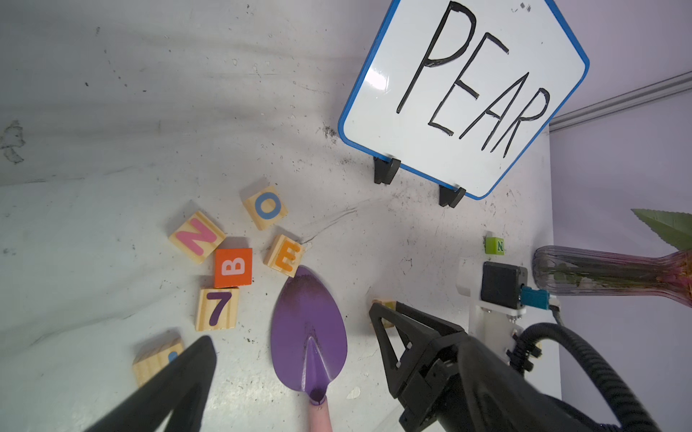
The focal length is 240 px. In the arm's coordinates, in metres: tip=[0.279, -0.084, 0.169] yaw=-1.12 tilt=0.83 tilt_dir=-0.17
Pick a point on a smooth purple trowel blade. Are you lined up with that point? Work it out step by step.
Smooth purple trowel blade: pixel (308, 330)
Spot straight below the gripper: (250, 297)
Offset right in the image: about 0.049 m
Offset up in the image: about -0.029 m
Image right, in the arm's axes = (cos(yaw), sin(yaw)) = (cos(-1.12), sin(-1.12)) = (0.436, -0.900)
Image up, in the arm's axes = (-sin(yaw), cos(yaw)) = (0.900, 0.436)
Move = offset right * image right + offset up * image up = 0.049 * (0.436, -0.900) + (-0.029) * (0.900, 0.436) = (-0.005, -0.057) m
Goal = tip + move = (0.279, -0.084) + (-0.005, -0.057) = (0.274, -0.141) m
Distance to move = sqrt((-0.005)^2 + (-0.057)^2) = 0.057 m
Lined up (within 0.02 m)? 0.057 >= 0.02, so no
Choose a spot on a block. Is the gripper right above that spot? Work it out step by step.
Block: pixel (198, 237)
Spot straight below the gripper: (250, 297)
Offset right in the image: about -0.047 m
Offset up in the image: about 0.048 m
Image right, in the arm's axes = (cos(yaw), sin(yaw)) = (cos(-1.12), sin(-1.12)) = (0.436, -0.900)
Image up, in the arm's axes = (-sin(yaw), cos(yaw)) = (0.900, 0.436)
Move = offset right * image right + offset up * image up = -0.047 * (0.436, -0.900) + 0.048 * (0.900, 0.436) = (0.023, 0.063) m
Goal = tip + move = (0.279, -0.084) + (0.023, 0.063) = (0.302, -0.021) m
Distance to move = sqrt(0.023^2 + 0.063^2) = 0.067 m
Lined up (within 0.02 m)? 0.067 >= 0.02, so no
